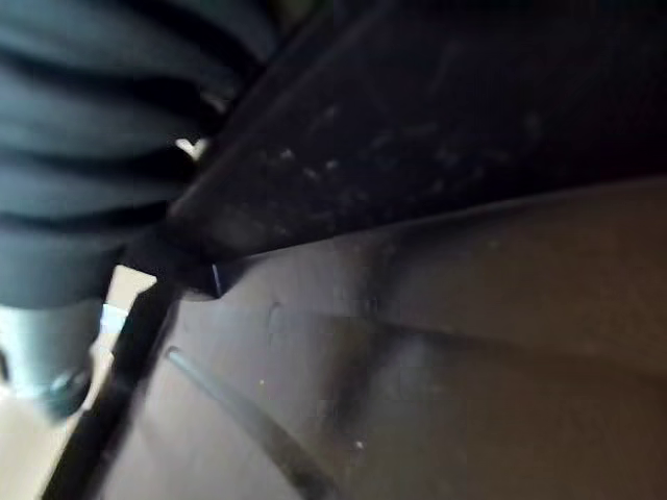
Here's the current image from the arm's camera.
Question: Does point column 102, row 178 lie beyond 3.3 cm of the camera? Answer in JSON.
Answer: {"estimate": true}

Question: Between point column 338, row 317 and point column 602, row 327, which is further from where the shot was taken? Answer in JSON.
Answer: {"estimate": "point column 338, row 317"}

Question: In three-dimensional space, how far apart are point column 525, row 149 and point column 400, row 359 (cm)? Answer in JSON.
Answer: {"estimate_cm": 5.1}

Question: Point column 237, row 195 and point column 460, row 71: which of them is farther from the lens? Answer in JSON.
Answer: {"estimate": "point column 237, row 195"}

Question: please estimate depth for point column 525, row 149
(in cm) Answer in JSON.
Answer: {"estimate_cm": 6.8}

